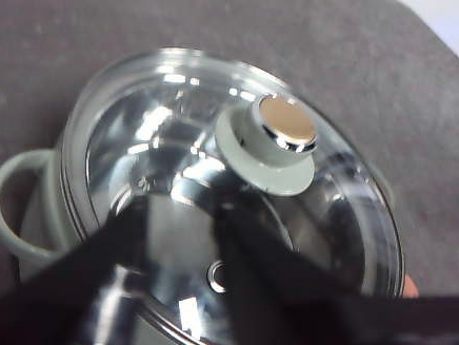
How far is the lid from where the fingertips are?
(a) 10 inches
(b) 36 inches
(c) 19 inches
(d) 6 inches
a

